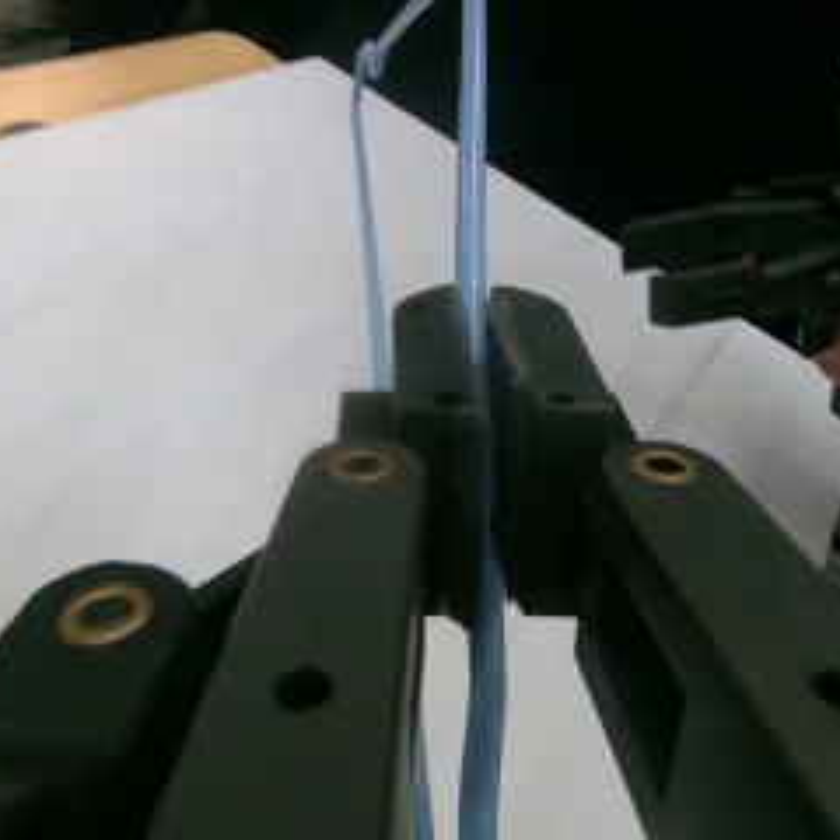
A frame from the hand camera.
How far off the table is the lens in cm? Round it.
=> about 26 cm
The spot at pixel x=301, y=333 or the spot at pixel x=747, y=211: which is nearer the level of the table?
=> the spot at pixel x=301, y=333
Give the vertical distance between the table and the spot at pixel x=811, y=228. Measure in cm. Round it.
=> about 13 cm
